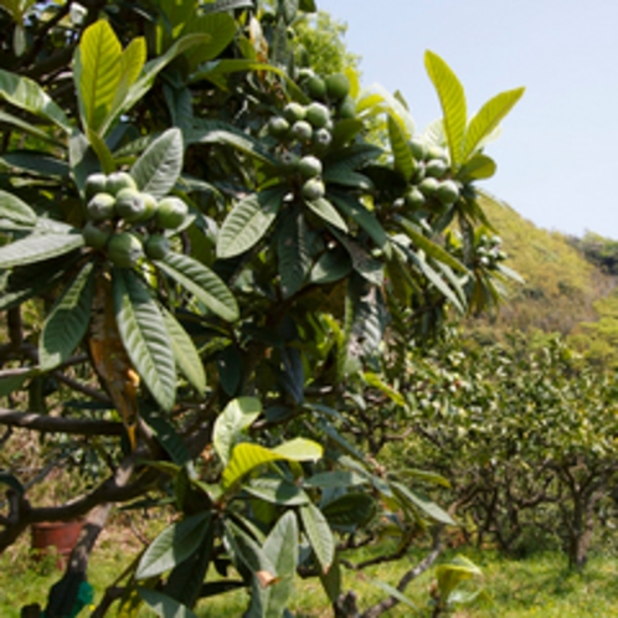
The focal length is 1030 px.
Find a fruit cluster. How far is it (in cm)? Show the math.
Location: (310, 129)
Edge pixels: (302, 196), (328, 76)
Apparent size = √((328 − 302)² + (196 − 76)²) = 123 px
Actual size ≈ 17.0 cm
Depth = focal length × actual size ÷ apparent size = 1030 × 17.0 ÷ 123 = 142.4 cm
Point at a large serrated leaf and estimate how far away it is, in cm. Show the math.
Location: (144, 336)
Edge pixels: (120, 268), (170, 408)
Apparent size = √((170 − 120)² + (408 − 268)²) = 149 px
Actual size ≈ 18.5 cm
Depth = focal length × actual size ÷ apparent size = 1030 × 18.5 ÷ 149 = 127.9 cm
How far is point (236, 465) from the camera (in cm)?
133.8
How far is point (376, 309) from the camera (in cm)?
143.7
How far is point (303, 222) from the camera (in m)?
1.424
